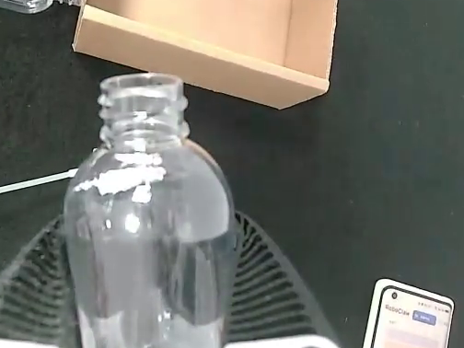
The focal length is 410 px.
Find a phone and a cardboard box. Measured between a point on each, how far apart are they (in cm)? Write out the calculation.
Phone: pixel (411, 332), depth ≈ 31.2 cm
Cardboard box: pixel (196, 56), depth ≈ 22.7 cm
Gap across the image ≈ 24.7 cm
Depth gap = 31.2 - 22.7 = 8.5 cm
Total distance = sqrt(gap across the image^2 + depth gap^2) = sqrt(24.7^2 + 8.5^2) = 26.1 cm
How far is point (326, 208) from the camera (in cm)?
29.9
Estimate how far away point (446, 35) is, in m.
0.350
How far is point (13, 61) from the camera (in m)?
0.242
